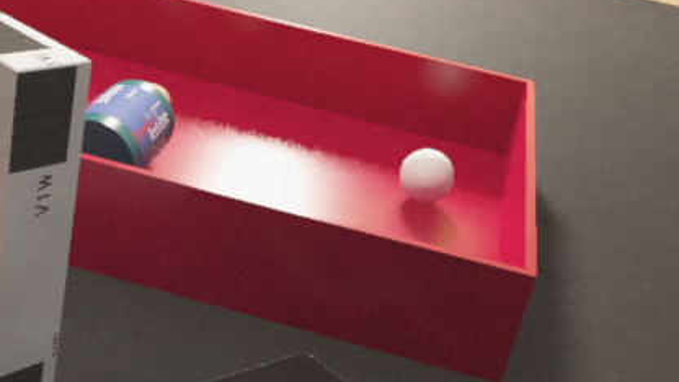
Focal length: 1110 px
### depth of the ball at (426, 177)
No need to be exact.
It's 34 in away.

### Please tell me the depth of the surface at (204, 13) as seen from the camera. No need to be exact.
40 in.

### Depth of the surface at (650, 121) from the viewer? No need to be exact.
Close to 49 in.

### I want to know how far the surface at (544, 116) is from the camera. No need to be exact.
Somewhere near 46 in.

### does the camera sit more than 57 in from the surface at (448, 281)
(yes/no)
No

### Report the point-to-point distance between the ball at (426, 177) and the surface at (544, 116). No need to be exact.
Close to 14 in.

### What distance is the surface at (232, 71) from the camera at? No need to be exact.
Close to 41 in.

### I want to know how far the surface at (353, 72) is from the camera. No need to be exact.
It's 40 in away.

